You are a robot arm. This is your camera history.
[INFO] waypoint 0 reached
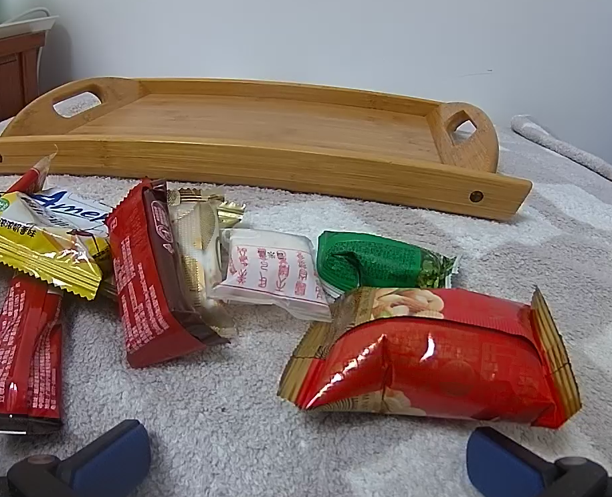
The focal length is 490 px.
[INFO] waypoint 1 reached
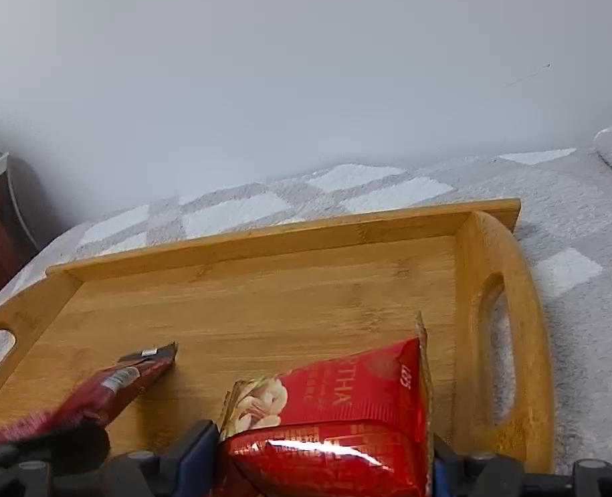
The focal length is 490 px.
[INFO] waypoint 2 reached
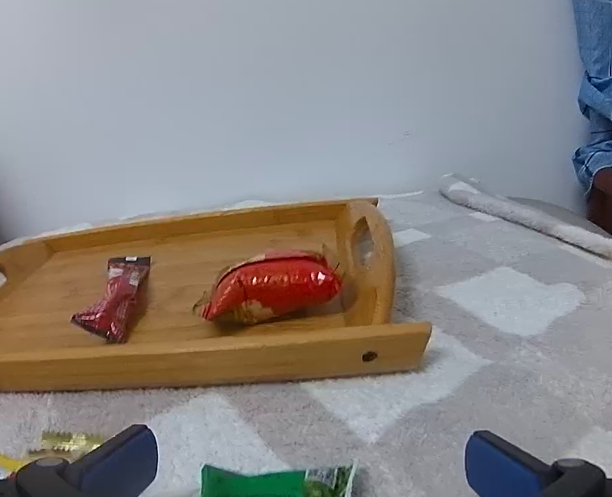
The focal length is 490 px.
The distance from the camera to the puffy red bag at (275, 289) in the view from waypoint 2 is twenty-nine centimetres.
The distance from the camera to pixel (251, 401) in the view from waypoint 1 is thirteen centimetres.
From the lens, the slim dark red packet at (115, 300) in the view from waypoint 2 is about thirty-one centimetres away.
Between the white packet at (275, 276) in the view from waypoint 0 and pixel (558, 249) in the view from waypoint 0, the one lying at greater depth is pixel (558, 249) in the view from waypoint 0.
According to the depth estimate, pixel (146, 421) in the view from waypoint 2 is twenty-four centimetres from the camera.
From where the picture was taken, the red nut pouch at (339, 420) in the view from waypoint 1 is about twelve centimetres away.
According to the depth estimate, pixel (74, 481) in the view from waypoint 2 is eight centimetres from the camera.
